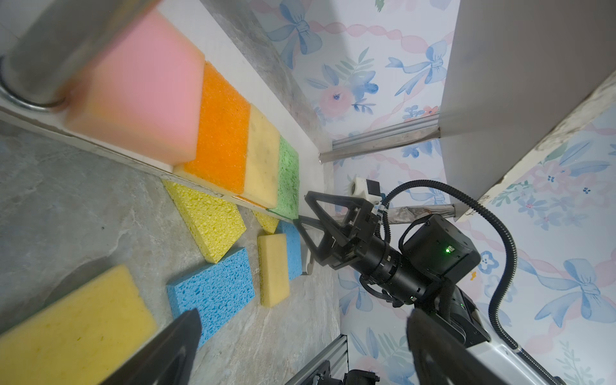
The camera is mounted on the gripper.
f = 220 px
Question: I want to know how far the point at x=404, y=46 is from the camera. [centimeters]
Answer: I'd say 57.7 cm.

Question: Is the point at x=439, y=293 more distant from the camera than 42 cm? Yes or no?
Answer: No

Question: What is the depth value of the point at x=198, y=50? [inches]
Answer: Its depth is about 7.7 in.

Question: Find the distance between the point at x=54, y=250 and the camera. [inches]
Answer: 6.5 in.

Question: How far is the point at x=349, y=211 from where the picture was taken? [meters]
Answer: 0.296 m from the camera.

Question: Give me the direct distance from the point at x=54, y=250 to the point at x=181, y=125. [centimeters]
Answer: Best guess: 13.1 cm.

